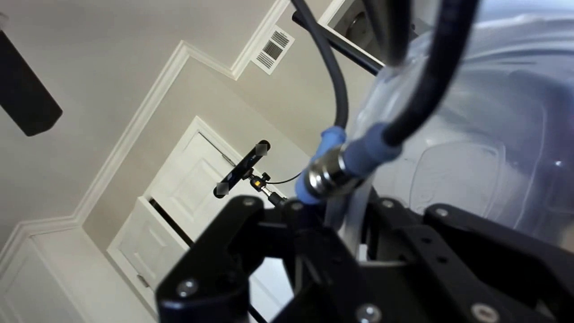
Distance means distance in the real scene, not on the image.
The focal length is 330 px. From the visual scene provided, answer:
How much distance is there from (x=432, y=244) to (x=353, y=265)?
27 millimetres

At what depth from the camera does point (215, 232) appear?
108 millimetres

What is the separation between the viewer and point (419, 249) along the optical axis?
0.09m

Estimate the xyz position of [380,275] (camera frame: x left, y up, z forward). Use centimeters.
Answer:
(-2.5, -3.1, 8.9)

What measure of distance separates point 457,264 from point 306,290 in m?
0.04

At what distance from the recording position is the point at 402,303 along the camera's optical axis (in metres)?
0.08

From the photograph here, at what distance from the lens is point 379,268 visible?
94 mm

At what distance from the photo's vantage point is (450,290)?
0.250 ft

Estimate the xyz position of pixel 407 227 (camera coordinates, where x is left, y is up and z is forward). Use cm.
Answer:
(-3.9, -2.1, 10.7)

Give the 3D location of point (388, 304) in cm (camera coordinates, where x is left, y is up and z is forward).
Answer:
(-2.2, -3.1, 7.1)

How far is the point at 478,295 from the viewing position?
7.4 cm

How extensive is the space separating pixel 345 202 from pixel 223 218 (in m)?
0.05

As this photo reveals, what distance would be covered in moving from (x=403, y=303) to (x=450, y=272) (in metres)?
0.01

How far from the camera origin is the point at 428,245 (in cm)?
9.6

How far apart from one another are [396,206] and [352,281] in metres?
0.06

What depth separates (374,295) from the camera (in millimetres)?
76

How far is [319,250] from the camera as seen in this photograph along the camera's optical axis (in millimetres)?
101
